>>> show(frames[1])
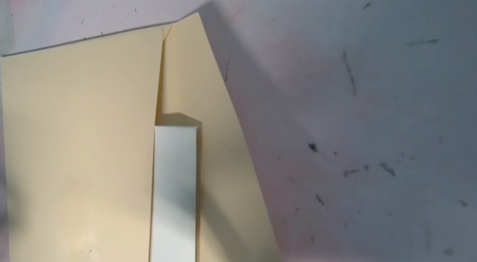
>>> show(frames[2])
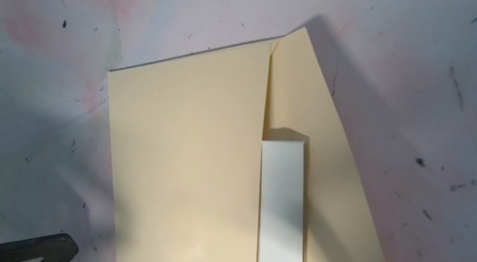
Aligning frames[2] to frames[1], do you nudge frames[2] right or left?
left
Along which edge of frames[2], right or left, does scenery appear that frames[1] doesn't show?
left
